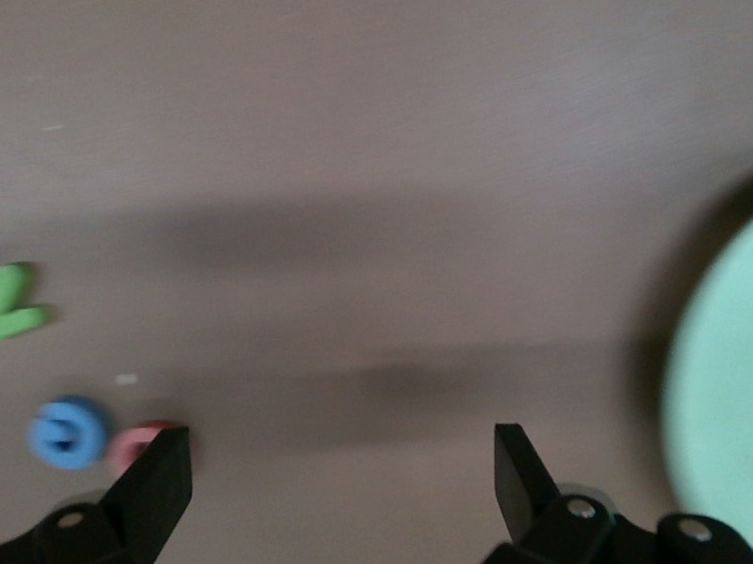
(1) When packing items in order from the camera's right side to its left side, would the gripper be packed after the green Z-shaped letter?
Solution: no
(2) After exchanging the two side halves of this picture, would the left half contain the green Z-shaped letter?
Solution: no
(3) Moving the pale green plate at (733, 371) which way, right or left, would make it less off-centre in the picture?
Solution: left
